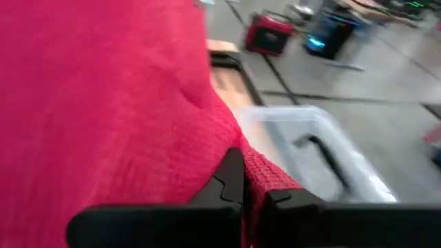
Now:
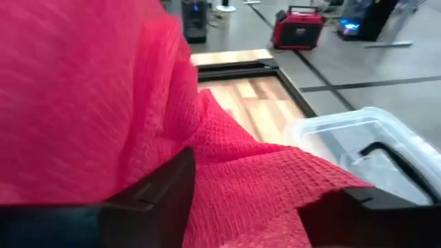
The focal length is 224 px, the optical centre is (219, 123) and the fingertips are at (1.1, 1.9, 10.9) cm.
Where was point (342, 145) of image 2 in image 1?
[282, 135]
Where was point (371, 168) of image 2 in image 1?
[302, 157]
